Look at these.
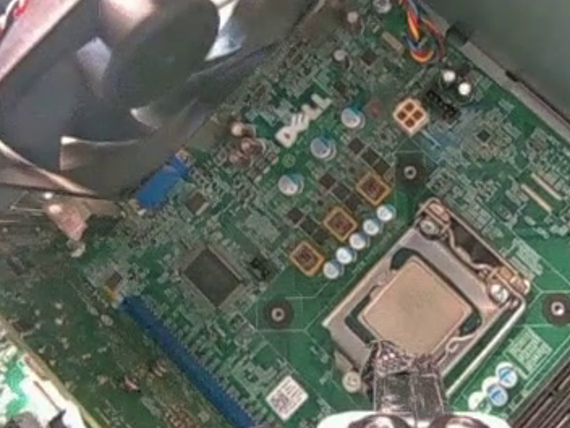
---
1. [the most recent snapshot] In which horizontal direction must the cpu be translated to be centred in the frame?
left
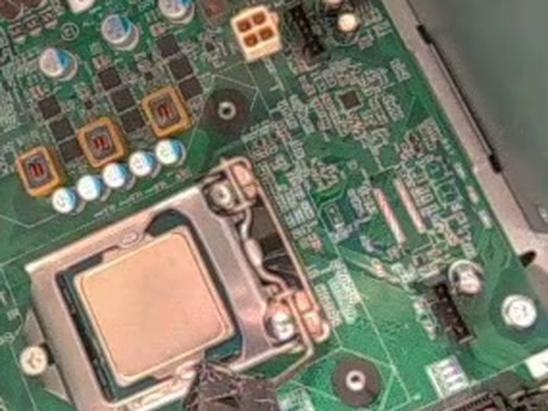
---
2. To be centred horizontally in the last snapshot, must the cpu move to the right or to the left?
right
